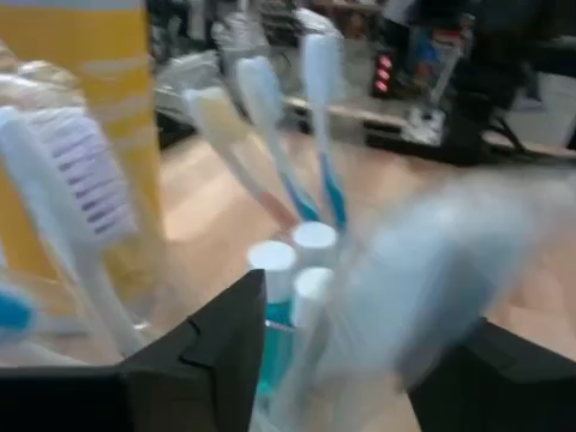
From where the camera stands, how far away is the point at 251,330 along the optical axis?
83 mm

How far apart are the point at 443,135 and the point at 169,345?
1.689 feet

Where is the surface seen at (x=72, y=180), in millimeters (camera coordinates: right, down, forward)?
(-55, -9, 99)

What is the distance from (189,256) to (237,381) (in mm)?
270

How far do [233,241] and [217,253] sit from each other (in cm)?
2.3

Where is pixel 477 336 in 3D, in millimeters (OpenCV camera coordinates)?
(33, 21, 68)

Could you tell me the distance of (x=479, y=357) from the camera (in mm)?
61

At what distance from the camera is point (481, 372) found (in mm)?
60

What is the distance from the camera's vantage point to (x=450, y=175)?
1.626ft

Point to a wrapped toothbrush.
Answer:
[431,270]

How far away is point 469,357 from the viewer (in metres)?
0.063

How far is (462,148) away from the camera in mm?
500

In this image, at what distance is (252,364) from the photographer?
0.279 feet

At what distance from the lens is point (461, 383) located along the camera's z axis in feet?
0.216

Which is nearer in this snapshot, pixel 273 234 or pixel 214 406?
pixel 214 406

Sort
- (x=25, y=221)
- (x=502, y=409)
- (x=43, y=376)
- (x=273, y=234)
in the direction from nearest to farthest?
(x=43, y=376) < (x=502, y=409) < (x=25, y=221) < (x=273, y=234)

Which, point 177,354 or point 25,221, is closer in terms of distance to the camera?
point 177,354

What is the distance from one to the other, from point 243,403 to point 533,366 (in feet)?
0.174
